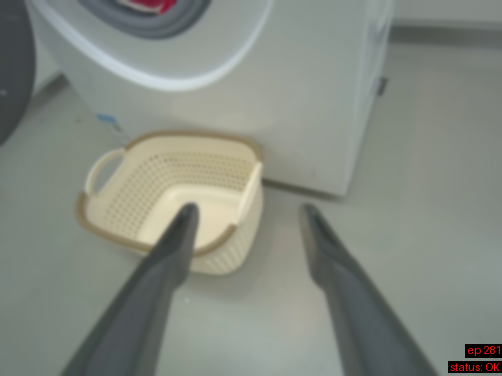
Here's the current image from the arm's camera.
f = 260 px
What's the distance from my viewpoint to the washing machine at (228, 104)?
15.1 inches

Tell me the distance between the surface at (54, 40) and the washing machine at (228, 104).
13.5 inches

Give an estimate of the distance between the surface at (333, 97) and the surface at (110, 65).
14.6 inches

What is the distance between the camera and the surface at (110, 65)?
17.2 inches

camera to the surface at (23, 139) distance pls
33.9 inches

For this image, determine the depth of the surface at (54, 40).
17.3 inches

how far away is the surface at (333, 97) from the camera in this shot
12.3 inches

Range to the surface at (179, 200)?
20.8 inches

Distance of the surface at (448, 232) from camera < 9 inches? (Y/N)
N

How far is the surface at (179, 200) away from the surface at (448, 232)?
18.3 inches

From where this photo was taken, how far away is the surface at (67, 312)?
15.9 inches

